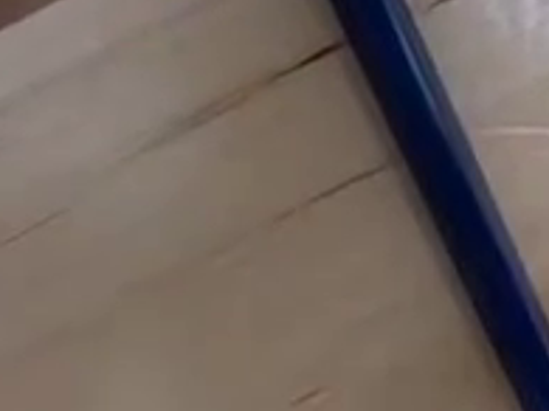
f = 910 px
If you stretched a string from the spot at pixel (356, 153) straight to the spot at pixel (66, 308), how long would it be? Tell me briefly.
It comes to 37 mm.
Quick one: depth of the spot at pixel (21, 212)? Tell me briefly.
Its depth is about 109 mm.
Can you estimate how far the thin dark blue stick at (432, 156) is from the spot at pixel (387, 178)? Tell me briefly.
It comes to 6 mm.
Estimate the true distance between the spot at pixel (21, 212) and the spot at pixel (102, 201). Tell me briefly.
Best guess: 9 mm.
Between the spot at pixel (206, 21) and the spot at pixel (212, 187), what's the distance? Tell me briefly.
Just about 18 mm.
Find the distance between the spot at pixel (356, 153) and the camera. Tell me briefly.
I'd say 106 mm.
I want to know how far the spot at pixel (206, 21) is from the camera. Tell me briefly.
It's 105 mm away.
